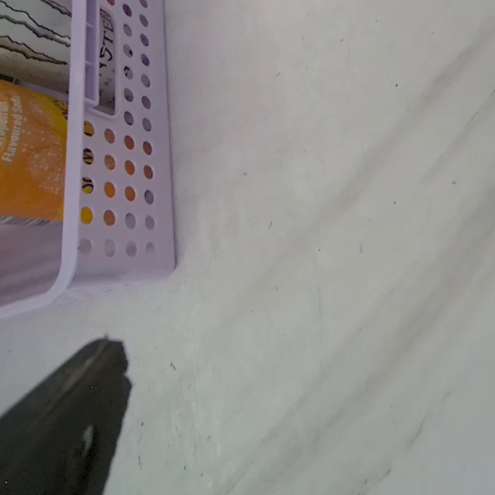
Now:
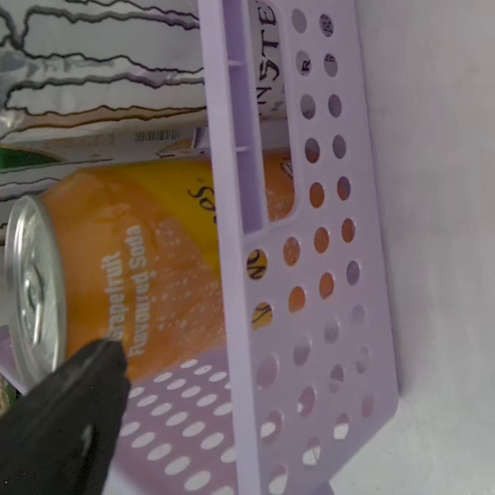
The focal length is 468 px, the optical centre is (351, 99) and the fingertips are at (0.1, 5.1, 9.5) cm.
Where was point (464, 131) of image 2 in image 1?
[219, 91]
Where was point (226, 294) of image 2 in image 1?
[69, 140]
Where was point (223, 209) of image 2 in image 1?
[73, 94]
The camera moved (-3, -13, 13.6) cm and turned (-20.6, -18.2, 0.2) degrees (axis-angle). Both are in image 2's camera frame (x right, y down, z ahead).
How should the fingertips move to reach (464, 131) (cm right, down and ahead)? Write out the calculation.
In image 1: (219, 91)
Lens distortion: small
With the camera's turn undone = (219, 91) rotated by (20.6, 18.2, -0.2) degrees = (368, -83)
Shift in y = -83 - 131 = -214 px
Pixels from centre = -83 - 99 = -182 px
Depth = (focal length · move down - pixels from centre · move ahead) / shift = (468 · (-13) - (-182) · 13.6) / (-214) = (-6084 - (-2475.2)) / (-214) = -3608.8 / (-214) = 16.9 cm
Right of the camera = (x - centre x) · depth / focal length = (464 - 351) · 16.9 / 468 = 4.1 cm
Down from the camera = (y - centre y) · depth / focal length = (131 - 99) · 16.9 / 468 = 1.2 cm
From the fingertips = (right, down, depth) - fingertips = (4.1, 1.2, 16.9) - (0.1, 5.1, 9.5) = (4.0, -3.9, 7.4) cm
Between the fingers? no
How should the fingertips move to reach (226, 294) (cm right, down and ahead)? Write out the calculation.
In image 1: (69, 140)
Lens distortion: small
With the camera's turn undone = (69, 140) rotated by (20.6, 18.2, -0.2) degrees = (239, -27)
Shift in y = -27 - 294 = -321 px
Pixels from centre = -27 - 99 = -126 px
Depth = (focal length · move down - pixels from centre · move ahead) / shift = (468 · (-13) - (-126) · 13.6) / (-321) = (-6084 - (-1713.6)) / (-321) = -4370.4 / (-321) = 13.6 cm
Right of the camera ≈ -3.6 cm
Down from the camera ≈ 5.3 cm
From the fingertips = (right, down, depth) - fingertips = (-3.6, 5.3, 13.6) - (0.1, 5.1, 9.5) = (-3.7, 0.2, 4.1) cm
Between the fingers? no
